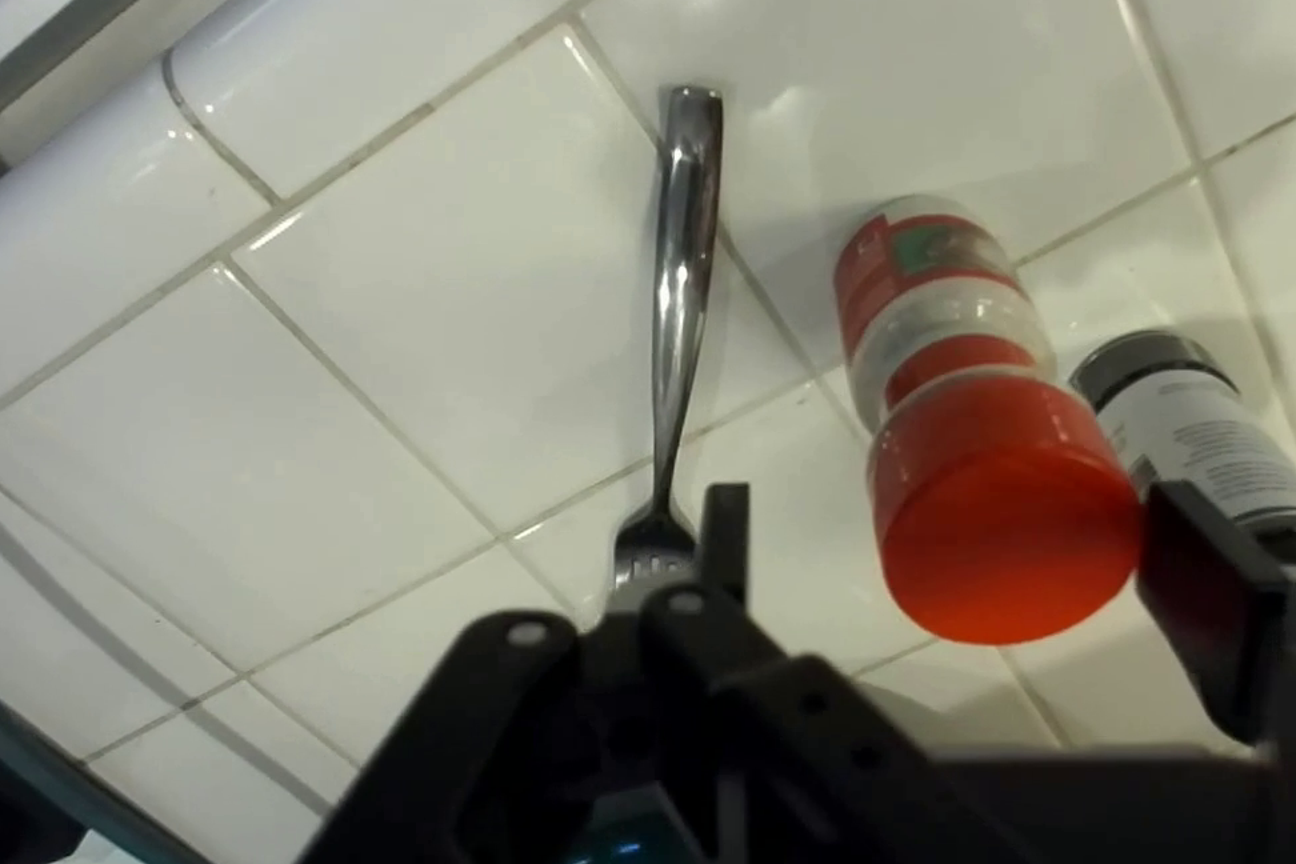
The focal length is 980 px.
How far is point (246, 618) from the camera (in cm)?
31.3
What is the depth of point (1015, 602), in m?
0.16
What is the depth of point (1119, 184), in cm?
24.4
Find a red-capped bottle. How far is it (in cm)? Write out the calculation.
Location: (979, 420)
Edge pixels: (872, 437), (1083, 401)
Span in the image = √((1083 − 872)² + (437 − 401)²) = 214 px
Physical span ≈ 3.6 cm
Depth = focal length × physical span / span in the image = 980 × 3.6 / 214 = 16.5 cm
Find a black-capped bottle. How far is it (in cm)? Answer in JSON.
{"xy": [1200, 440], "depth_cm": 22.5}
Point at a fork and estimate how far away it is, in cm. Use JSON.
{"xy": [687, 274], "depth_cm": 24.5}
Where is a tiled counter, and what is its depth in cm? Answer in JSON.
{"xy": [338, 380], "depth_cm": 26.8}
